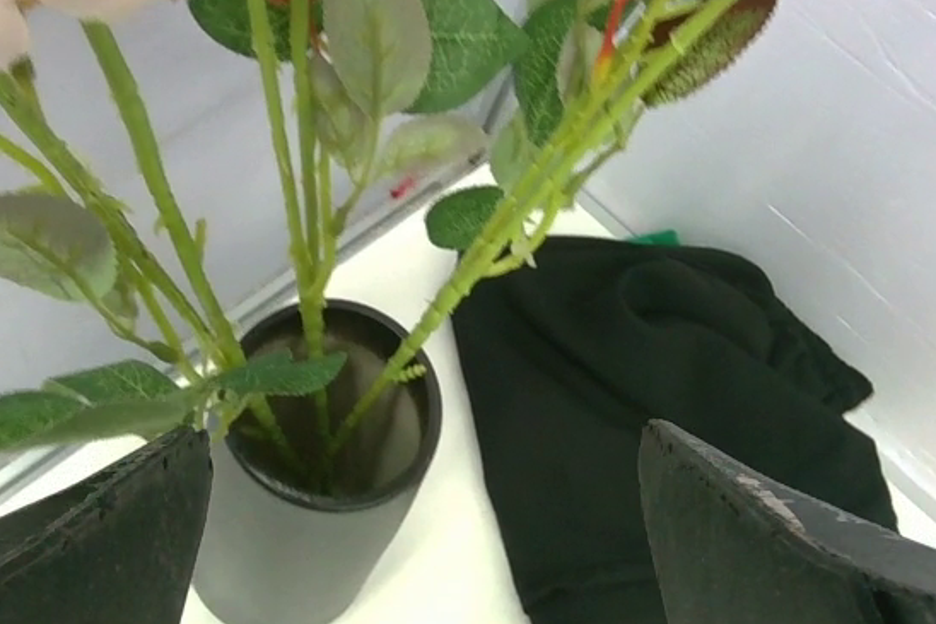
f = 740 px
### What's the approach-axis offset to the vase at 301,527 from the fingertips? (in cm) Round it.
2 centimeters

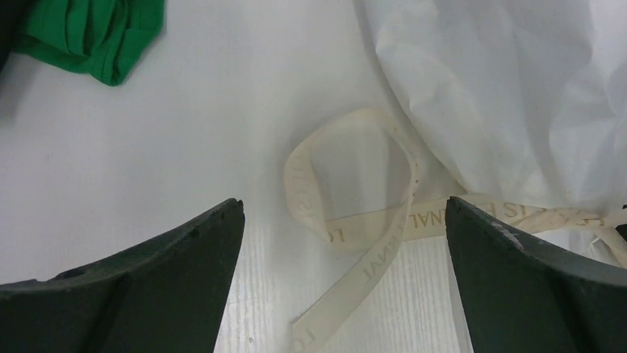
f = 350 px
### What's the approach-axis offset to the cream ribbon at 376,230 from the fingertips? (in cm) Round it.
4 centimeters

